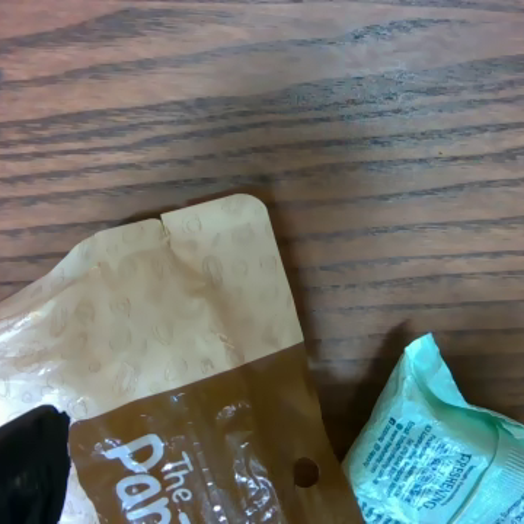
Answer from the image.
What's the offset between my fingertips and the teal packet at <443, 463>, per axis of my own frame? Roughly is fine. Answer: Should be 3 cm to the right, 3 cm down and 2 cm forward.
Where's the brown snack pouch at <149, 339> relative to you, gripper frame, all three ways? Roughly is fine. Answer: Move 4 cm to the left, 1 cm up and 2 cm forward.
